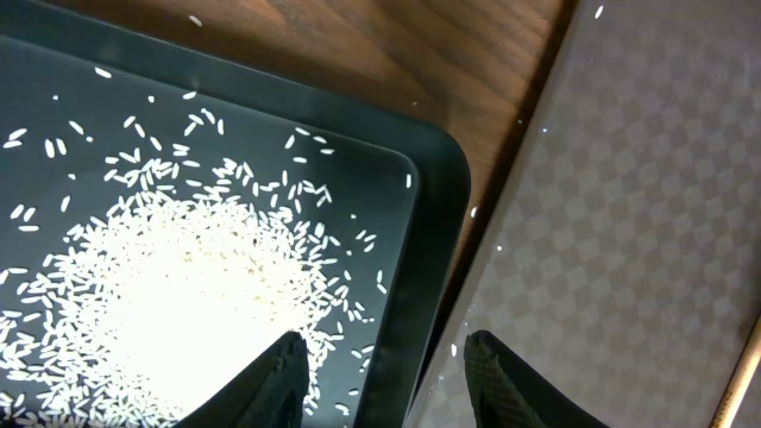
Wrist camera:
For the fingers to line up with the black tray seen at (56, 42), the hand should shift 13.1 cm left.
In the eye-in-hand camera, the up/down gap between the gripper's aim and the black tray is 6.7 cm up.
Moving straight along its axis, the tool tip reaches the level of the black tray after 9.7 cm.
